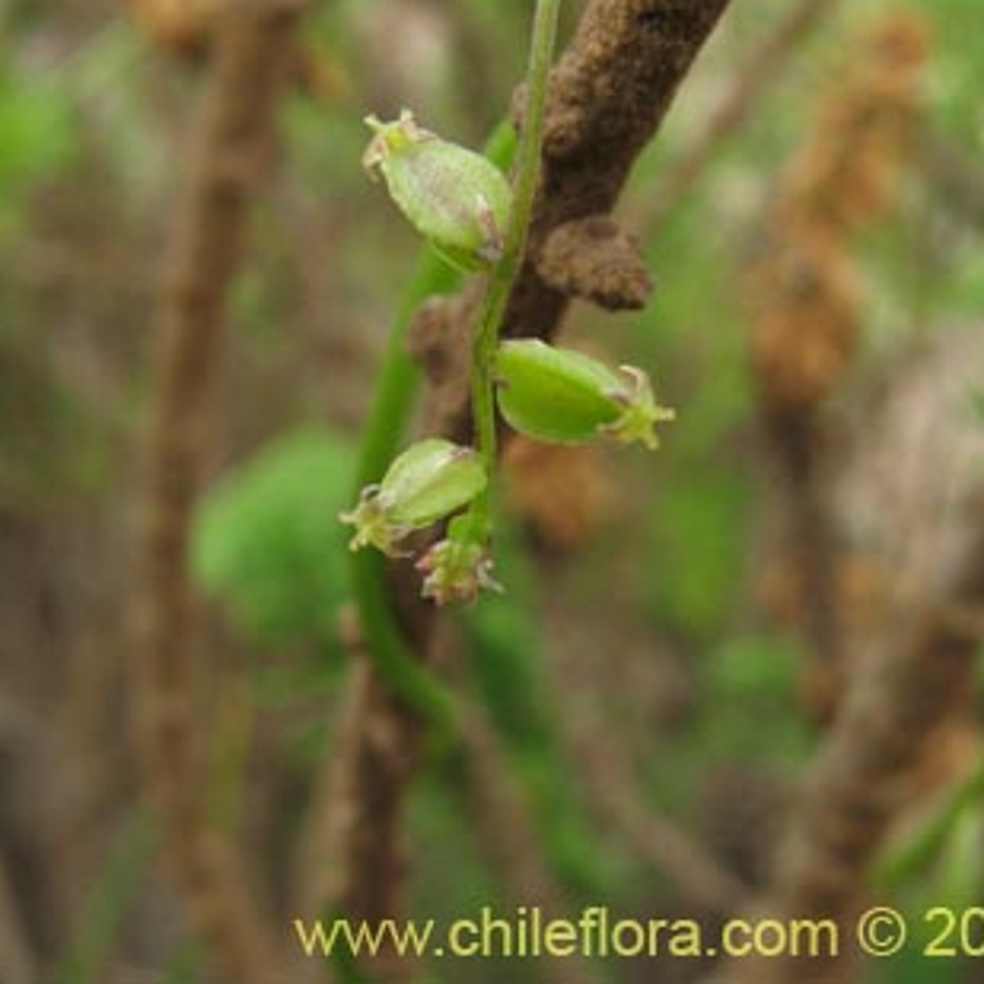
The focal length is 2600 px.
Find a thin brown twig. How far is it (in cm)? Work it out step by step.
Pixel: (644, 820)
Edges: (558, 692), (727, 912)
Size in the image = √((727 - 558)² + (912 - 692)²) = 277 px
Physical size ≈ 2.6 cm
Distance from the camera = focal length · physical size / size in the image = 2600 · 2.6 / 277 = 24.4 cm
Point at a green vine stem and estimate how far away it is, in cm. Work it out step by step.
Pixel: (383, 456)
Edges: (383, 679), (504, 125)
Size in the image = √((504 - 383)² + (679 - 125)²) = 567 px
Physical size ≈ 3.0 cm
Distance from the camera = focal length · physical size / size in the image = 2600 · 3.0 / 567 = 13.8 cm
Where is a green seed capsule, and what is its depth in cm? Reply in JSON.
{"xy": [574, 396], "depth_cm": 11.8}
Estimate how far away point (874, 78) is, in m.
0.217
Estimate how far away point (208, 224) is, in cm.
17.7
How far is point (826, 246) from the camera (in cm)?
22.1
